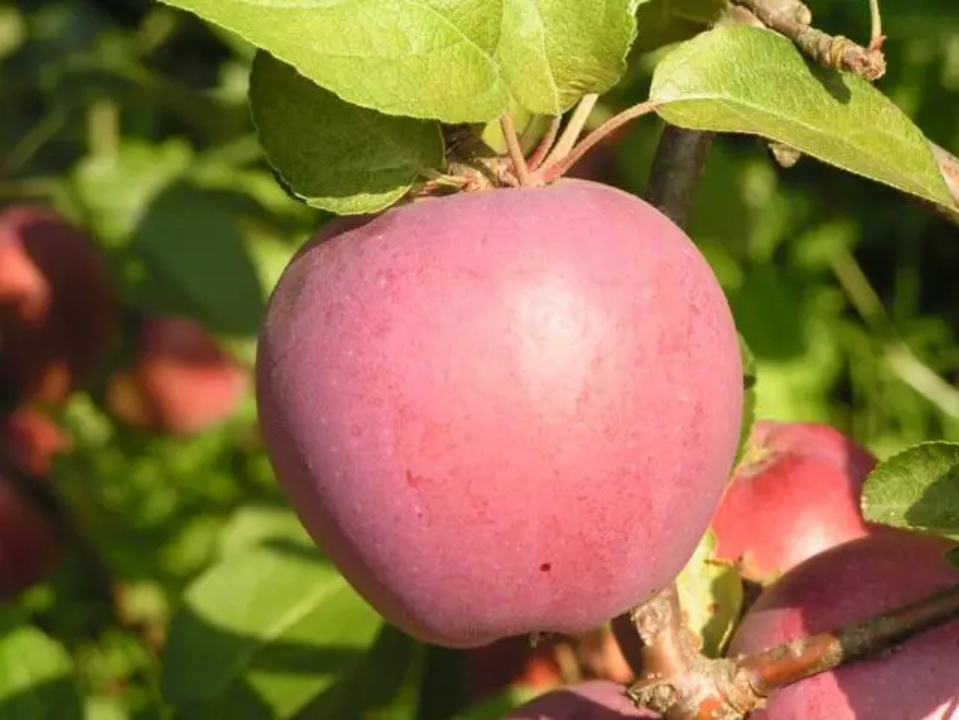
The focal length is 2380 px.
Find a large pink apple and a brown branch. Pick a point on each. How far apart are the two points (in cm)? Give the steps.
Large pink apple: at (504, 405), depth ~ 37.7 cm
Brown branch: at (678, 171), depth ~ 46.9 cm
Gap across the image ~ 5.7 cm
Depth gap = 46.9 - 37.7 = 9.2 cm
Straight-line distance = sqrt(gap across the image**2 + depth gap**2) = sqrt(5.7**2 + 9.2**2) = 10.8 cm
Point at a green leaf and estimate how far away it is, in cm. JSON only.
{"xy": [794, 107], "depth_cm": 40.8}
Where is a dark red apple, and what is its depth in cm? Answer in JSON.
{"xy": [791, 498], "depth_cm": 48.3}
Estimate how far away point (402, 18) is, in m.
0.389
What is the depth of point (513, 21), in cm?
40.0
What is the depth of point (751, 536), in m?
0.481
